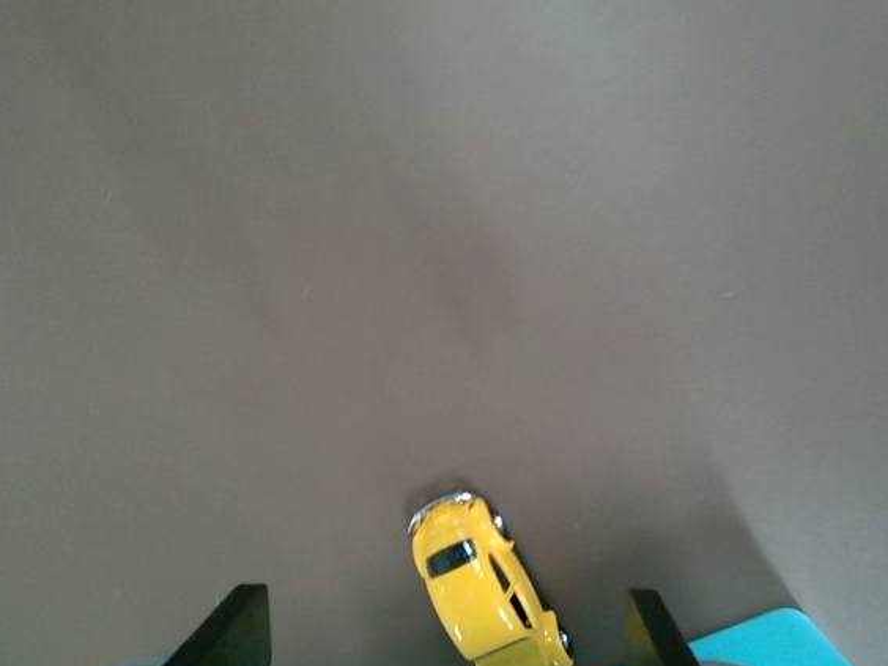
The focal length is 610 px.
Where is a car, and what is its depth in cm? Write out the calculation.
Pixel: (495, 617)
Edges: (441, 620), (526, 573)
Size in the image = sqrt((526 - 441)^2 + (620 - 573)^2) = 97 px
Actual size: about 4.7 cm
Depth = focal length * actual size / size in the image = 610 * 4.7 / 97 = 29.6 cm
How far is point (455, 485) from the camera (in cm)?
31.2
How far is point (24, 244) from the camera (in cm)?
32.2
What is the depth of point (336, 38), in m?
0.28
